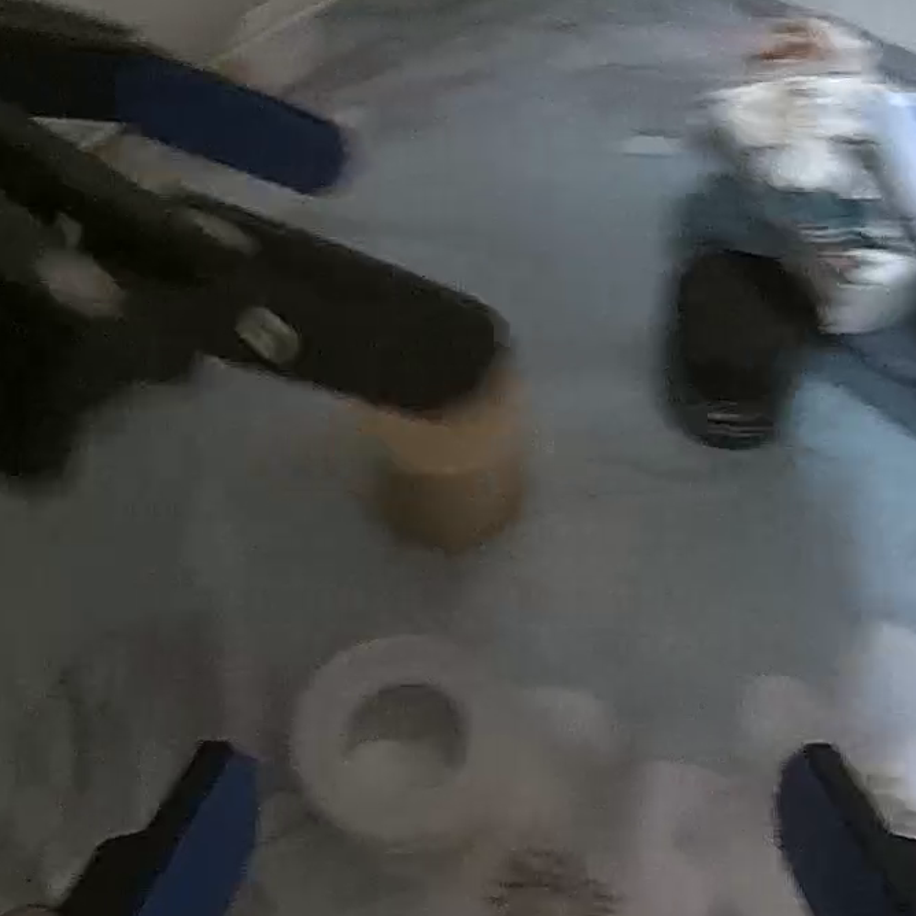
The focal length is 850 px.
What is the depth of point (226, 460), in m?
0.202
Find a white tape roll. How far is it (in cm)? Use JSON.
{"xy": [399, 737], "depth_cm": 16.3}
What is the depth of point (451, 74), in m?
0.277
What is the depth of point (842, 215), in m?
0.153
